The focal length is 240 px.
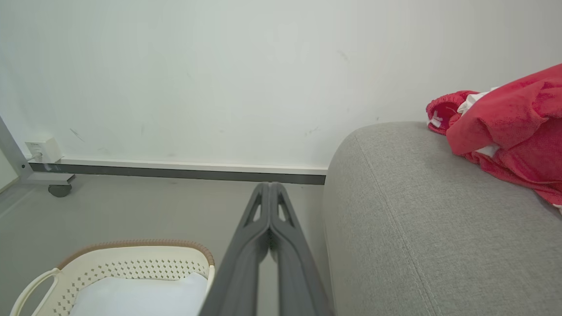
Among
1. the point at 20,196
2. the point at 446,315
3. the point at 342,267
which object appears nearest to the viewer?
the point at 446,315

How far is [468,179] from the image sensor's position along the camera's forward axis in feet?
0.960

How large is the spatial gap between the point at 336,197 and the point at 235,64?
0.465m

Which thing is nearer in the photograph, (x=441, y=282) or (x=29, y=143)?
(x=441, y=282)

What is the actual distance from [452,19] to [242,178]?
2.420 ft

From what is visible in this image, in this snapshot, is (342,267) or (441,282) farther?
(342,267)

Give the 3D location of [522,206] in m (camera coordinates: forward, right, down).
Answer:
(0.243, 0.255, 0.051)

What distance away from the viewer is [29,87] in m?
0.729

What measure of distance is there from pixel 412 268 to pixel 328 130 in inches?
21.90

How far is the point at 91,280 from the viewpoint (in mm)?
441

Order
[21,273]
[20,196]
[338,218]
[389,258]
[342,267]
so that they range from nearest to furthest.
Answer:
[389,258] → [342,267] → [338,218] → [21,273] → [20,196]

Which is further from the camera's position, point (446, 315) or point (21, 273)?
point (21, 273)

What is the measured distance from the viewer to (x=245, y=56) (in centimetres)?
65.8

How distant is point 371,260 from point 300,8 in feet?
1.917

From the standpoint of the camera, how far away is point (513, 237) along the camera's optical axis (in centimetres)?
21.7

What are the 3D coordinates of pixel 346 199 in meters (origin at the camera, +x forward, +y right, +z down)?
(0.381, 0.105, 0.067)

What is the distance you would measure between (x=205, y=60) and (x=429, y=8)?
1.878 feet

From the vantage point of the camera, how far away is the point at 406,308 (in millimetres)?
208

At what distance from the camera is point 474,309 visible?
17.8 centimetres

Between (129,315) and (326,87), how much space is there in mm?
705

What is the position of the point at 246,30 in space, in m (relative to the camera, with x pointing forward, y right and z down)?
(0.626, -0.089, -0.327)

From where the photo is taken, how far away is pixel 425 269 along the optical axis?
219mm

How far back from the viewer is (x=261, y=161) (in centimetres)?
82.0
